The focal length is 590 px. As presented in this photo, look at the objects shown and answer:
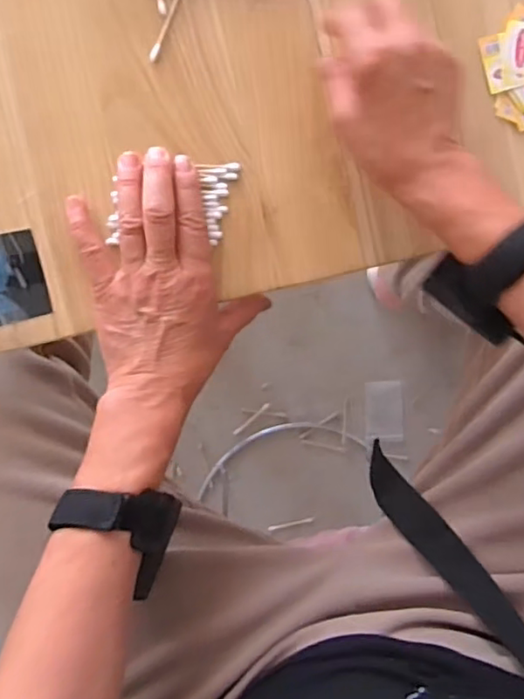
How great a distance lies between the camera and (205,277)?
0.415 meters

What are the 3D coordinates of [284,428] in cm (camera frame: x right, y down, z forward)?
(4.2, 12.9, 98.8)

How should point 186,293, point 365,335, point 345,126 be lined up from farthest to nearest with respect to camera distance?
point 365,335
point 186,293
point 345,126

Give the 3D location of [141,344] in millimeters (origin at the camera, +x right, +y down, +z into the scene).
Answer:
(-78, -4, 405)

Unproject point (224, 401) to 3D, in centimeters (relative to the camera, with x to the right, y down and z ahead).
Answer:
(-5.6, 8.2, 96.2)

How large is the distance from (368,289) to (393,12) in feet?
1.988

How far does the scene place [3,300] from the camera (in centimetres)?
42.8

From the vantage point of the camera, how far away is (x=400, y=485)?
0.486 metres

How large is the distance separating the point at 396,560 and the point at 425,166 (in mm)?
286

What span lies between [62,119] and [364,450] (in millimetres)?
694

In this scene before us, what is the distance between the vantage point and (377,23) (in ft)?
1.137

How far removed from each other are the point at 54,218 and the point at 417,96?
0.848 ft

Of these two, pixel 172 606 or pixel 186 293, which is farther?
pixel 172 606

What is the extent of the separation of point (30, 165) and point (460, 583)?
41.6cm

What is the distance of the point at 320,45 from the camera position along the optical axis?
424mm

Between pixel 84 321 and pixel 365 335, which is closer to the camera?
pixel 84 321

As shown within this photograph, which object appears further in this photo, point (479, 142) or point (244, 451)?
point (244, 451)

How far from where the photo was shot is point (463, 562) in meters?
0.412

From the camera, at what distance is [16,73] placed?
418mm

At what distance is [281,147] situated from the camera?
429 mm

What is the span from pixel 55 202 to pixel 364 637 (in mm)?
359

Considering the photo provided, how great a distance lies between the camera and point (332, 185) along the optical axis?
0.434 metres

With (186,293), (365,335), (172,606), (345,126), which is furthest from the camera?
(365,335)
